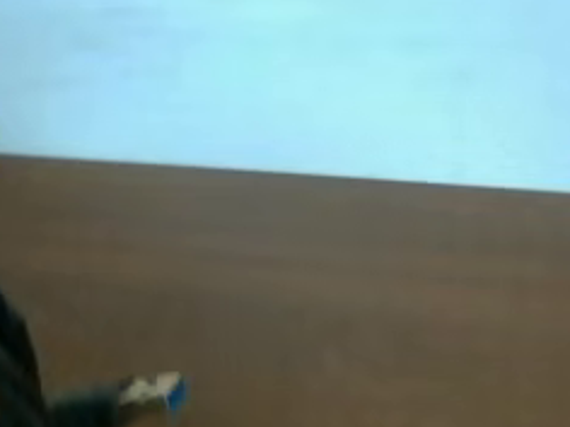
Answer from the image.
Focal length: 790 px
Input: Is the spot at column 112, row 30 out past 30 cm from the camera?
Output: Yes
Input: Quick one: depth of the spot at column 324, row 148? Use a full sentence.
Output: Along the camera's viewing axis, the spot at column 324, row 148 is 65.0 cm out.
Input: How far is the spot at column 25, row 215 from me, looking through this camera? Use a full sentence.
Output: The z-distance from the camera to the spot at column 25, row 215 is 67.4 cm.
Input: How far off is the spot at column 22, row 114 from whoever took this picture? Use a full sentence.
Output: Measured from the camera, the spot at column 22, row 114 is 71.6 cm away.
